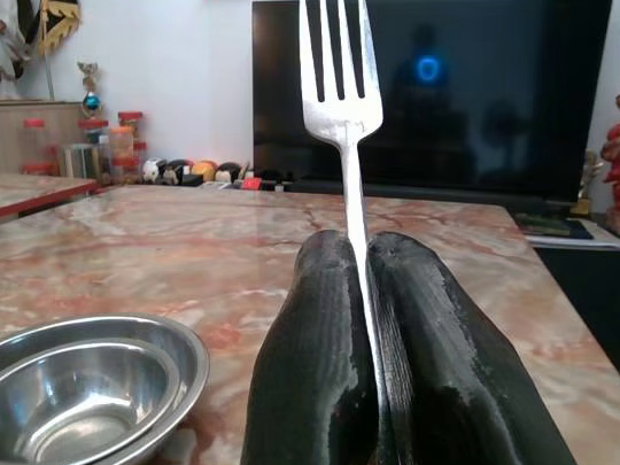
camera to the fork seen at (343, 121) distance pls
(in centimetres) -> ~12.5 centimetres.
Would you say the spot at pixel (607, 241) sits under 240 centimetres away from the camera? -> Yes.
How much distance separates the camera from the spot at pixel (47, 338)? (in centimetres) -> ~36.2 centimetres.
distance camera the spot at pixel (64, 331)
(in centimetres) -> ~36.9 centimetres.
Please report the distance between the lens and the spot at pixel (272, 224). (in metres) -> ~0.825 metres.
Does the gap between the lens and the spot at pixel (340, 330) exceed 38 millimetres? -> Yes.
